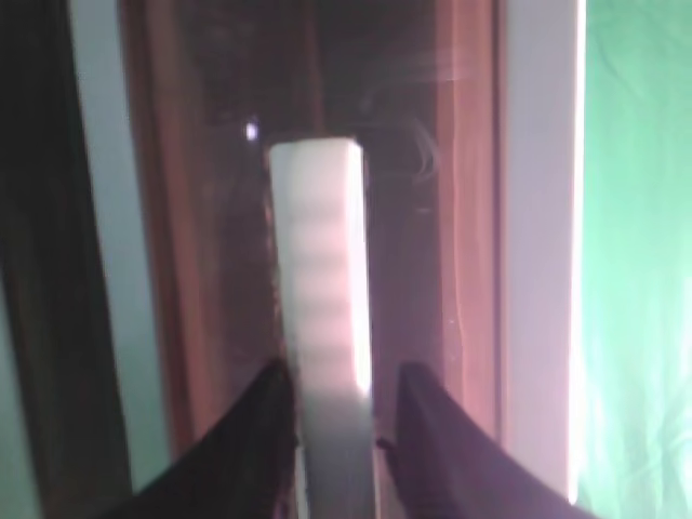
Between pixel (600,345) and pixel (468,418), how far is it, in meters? 0.288
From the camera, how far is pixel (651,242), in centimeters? 32.6
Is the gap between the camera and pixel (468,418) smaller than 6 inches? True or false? true
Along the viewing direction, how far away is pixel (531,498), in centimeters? 6.9
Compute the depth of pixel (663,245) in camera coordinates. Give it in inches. 12.8
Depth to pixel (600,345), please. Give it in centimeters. 34.1
